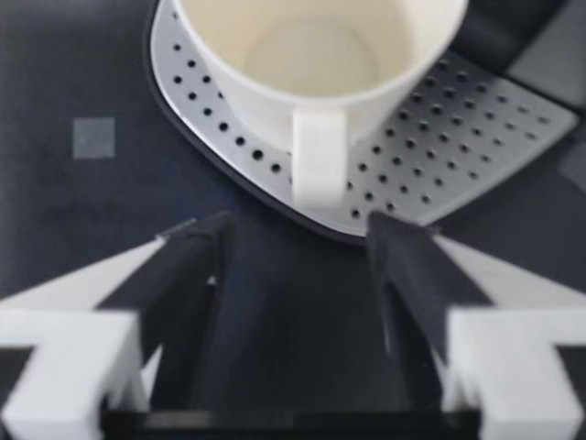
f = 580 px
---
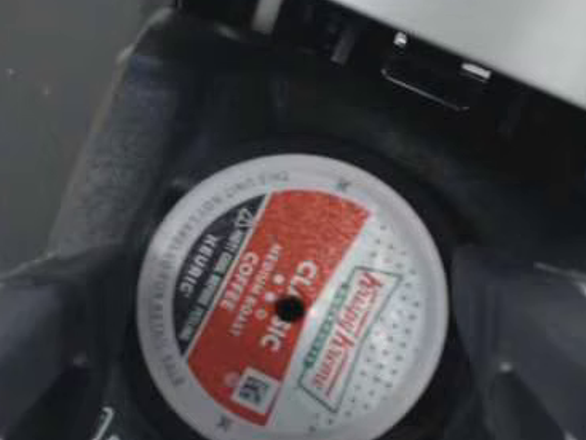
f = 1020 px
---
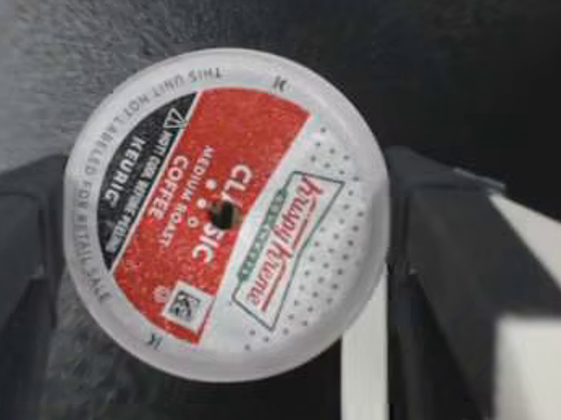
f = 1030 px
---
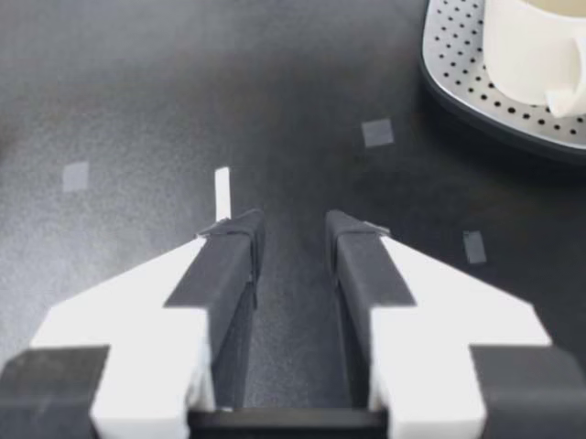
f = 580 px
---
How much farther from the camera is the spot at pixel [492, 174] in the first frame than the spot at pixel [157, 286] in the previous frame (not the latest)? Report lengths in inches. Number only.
4.5
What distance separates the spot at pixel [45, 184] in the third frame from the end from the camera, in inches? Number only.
10.9
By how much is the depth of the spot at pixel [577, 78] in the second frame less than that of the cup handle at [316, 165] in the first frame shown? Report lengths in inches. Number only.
1.2
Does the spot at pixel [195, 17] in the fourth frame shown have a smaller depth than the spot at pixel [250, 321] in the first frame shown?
No.
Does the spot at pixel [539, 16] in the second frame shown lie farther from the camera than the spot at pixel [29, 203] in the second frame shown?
No.
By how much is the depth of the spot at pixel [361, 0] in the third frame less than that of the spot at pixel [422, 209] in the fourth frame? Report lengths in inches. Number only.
6.1
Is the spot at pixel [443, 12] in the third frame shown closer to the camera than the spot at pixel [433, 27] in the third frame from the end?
No.
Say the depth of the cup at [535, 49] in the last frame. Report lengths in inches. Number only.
11.4
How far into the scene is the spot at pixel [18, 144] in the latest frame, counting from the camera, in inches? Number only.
16.8
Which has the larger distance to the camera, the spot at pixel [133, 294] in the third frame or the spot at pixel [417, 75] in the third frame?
spot at pixel [417, 75] in the third frame
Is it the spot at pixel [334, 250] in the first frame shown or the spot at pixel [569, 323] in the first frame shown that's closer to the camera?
spot at pixel [569, 323] in the first frame shown
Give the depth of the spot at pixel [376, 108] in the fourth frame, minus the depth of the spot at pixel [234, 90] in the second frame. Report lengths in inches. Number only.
9.3
